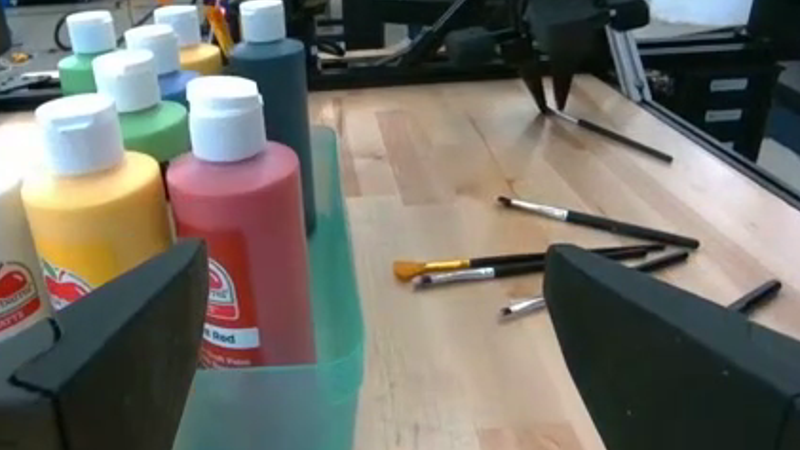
L/R offset to the blue bottle near <268, 56> - left: 46 mm
the blue bottle near <268, 56> depth (from camera) - 398 mm
L/R of the yellow bottle near <95, 192> w.r.t. gripper - left
